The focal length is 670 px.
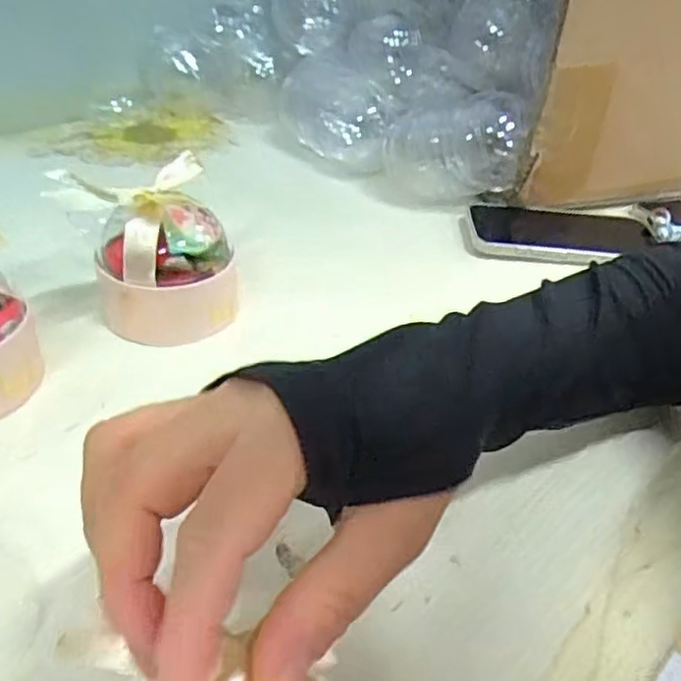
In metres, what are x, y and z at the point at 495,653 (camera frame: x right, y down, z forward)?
(0.059, 0.119, 0.254)

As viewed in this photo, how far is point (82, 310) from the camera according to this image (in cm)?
42.4

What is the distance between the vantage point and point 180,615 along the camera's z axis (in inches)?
6.28

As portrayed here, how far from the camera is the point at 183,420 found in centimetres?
18.4

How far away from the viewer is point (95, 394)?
0.380 metres

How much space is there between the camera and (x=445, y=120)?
557 millimetres

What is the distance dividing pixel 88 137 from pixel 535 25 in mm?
451

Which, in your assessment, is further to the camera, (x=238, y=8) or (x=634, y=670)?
(x=238, y=8)

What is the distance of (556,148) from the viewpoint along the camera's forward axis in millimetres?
526

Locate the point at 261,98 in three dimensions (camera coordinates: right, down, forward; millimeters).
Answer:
(-85, -261, 721)

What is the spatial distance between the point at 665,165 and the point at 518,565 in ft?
1.447

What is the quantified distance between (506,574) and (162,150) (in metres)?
0.528

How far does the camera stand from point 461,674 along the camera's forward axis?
0.812 ft

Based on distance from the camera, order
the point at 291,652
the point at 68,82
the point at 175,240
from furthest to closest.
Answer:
the point at 68,82 > the point at 175,240 > the point at 291,652

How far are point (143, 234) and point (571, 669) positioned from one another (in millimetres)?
300

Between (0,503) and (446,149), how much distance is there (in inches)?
17.08

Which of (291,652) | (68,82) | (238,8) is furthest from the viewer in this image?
(68,82)

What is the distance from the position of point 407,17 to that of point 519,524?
0.528 m

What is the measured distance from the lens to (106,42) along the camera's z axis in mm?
966

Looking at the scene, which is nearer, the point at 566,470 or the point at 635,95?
the point at 566,470

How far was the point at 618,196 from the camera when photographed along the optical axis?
0.587m

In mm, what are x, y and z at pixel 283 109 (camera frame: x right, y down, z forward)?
(-59, -237, 686)
